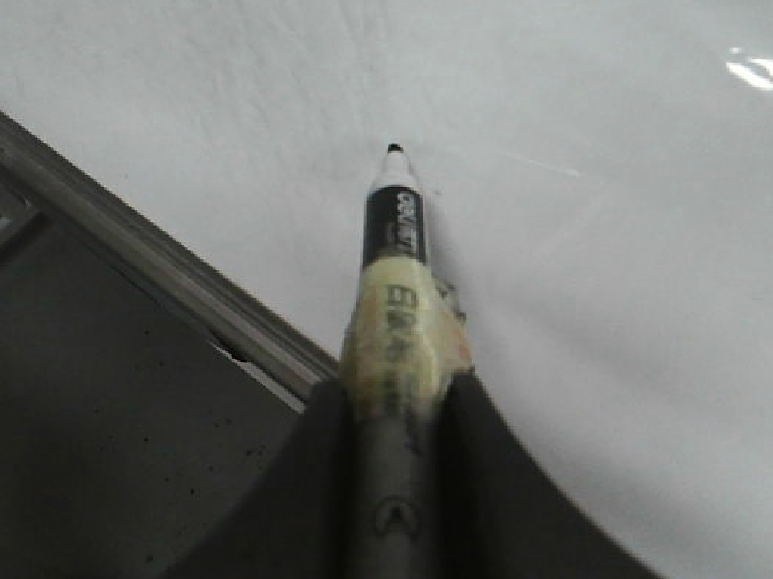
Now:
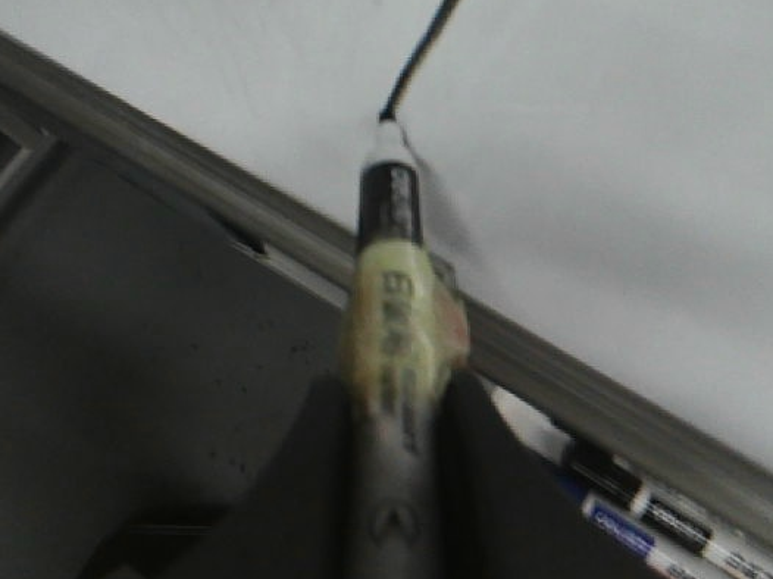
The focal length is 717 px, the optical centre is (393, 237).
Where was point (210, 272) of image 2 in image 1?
[173, 363]
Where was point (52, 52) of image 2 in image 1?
[114, 181]
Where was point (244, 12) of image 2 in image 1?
[309, 180]
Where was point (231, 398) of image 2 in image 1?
[176, 499]
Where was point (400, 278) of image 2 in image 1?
moved
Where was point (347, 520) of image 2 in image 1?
on the gripper
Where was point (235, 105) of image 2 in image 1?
[285, 254]
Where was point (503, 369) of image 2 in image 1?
hidden
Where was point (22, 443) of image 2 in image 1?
out of view
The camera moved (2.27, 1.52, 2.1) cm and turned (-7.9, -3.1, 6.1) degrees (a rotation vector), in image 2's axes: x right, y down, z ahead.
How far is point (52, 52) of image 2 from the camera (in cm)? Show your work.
Match in image 1: (114, 181)
Lens distortion: small
Corrected for the turn = (114, 181) rotated by (7.9, 3.1, -6.1) degrees = (144, 110)
Disparity in x = 144 - 52 = 92 px
Pixels from centre = 144 - 393 = -249 px
Depth = (focal length × move right - pixels from centre × move ahead) / disparity = (717 × 2.27 - (-249) × 2.1) / 92 = (1627.59 - (-522.9)) / 92 = 2150.49 / 92 = 23.4 cm
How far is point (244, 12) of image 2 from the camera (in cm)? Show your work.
Match in image 1: (309, 180)
Lens distortion: small
Corrected for the turn = (309, 180) rotated by (7.9, 3.1, -6.1) degrees = (336, 87)
Disparity in x = 336 - 244 = 92 px
Pixels from centre = 336 - 393 = -57 px
Depth = (focal length × move right - pixels from centre × move ahead) / disparity = (717 × 2.27 - (-57) × 2.1) / 92 = (1627.59 - (-119.7)) / 92 = 1747.29 / 92 = 19.0 cm
